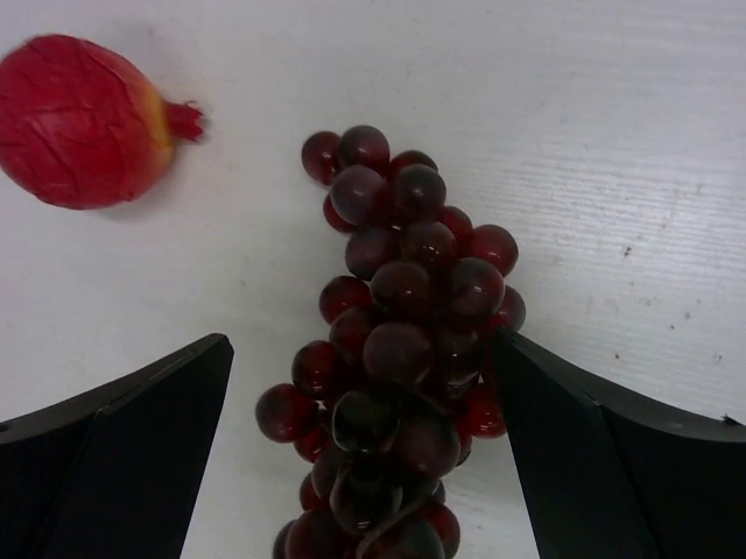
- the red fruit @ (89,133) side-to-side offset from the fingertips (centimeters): 10 to the left
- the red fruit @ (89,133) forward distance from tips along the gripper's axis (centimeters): 7
